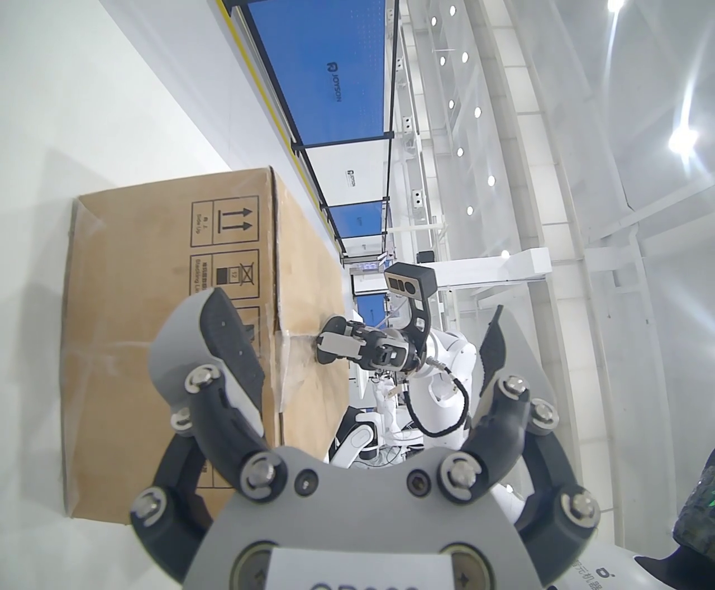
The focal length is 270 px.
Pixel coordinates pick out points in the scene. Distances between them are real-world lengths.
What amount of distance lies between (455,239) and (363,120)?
14.816 ft

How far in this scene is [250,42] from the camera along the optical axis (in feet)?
6.123

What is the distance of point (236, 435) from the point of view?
0.217 feet

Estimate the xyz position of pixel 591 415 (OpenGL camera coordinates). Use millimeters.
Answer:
(4058, -2143, -4503)

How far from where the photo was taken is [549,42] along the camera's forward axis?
423.3cm

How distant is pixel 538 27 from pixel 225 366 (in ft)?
23.734

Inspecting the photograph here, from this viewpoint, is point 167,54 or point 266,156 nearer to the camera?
point 167,54

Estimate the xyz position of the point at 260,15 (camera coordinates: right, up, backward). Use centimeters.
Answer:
(-71.6, 192.1, -169.6)

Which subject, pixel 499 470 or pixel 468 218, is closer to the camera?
pixel 499 470

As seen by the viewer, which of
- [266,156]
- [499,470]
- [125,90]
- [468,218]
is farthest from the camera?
[468,218]

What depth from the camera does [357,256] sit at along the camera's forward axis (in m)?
5.857

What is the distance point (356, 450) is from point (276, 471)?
6.780 ft

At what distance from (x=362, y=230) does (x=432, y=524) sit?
4.948 meters

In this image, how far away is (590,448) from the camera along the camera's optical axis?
175.51 inches

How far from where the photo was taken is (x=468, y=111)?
5727 millimetres

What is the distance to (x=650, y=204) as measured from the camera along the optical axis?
3.344m

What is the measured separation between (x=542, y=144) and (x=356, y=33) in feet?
14.985

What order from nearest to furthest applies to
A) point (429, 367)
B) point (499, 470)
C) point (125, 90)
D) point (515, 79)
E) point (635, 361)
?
point (499, 470) → point (125, 90) → point (429, 367) → point (635, 361) → point (515, 79)

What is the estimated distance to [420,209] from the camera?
245.98 inches

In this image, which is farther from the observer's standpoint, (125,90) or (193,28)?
(193,28)

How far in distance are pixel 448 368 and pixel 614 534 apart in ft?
24.218

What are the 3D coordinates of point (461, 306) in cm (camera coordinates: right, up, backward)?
(253.9, -28.8, -689.1)

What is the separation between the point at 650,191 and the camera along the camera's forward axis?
332.0 cm
